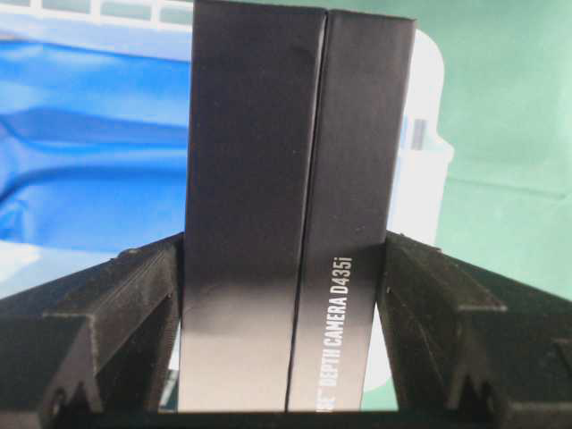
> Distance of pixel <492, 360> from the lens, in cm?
9 centimeters.
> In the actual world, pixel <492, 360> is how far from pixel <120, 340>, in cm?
7 centimeters.
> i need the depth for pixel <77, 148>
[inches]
17 inches.
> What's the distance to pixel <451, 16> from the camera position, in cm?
43 centimeters.
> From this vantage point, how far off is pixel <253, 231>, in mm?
142 millimeters.
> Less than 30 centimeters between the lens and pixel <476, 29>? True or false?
False.
